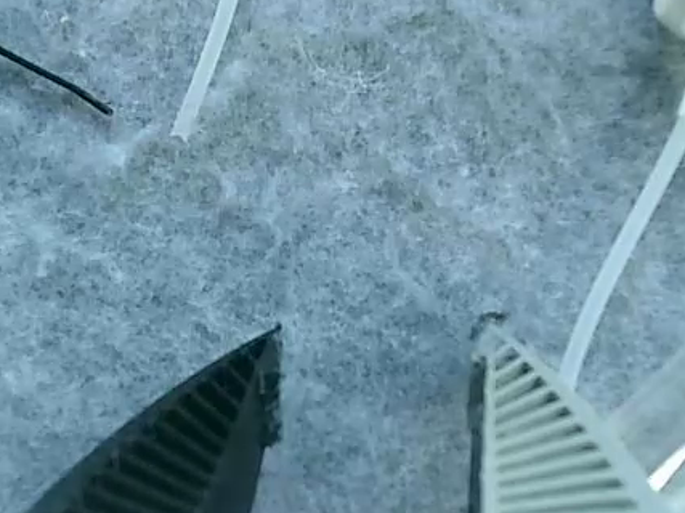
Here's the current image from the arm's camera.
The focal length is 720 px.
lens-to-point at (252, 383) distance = 4.5 in.
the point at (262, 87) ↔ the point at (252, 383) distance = 2.2 in.
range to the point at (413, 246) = 5.3 in.
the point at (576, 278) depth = 5.2 in.
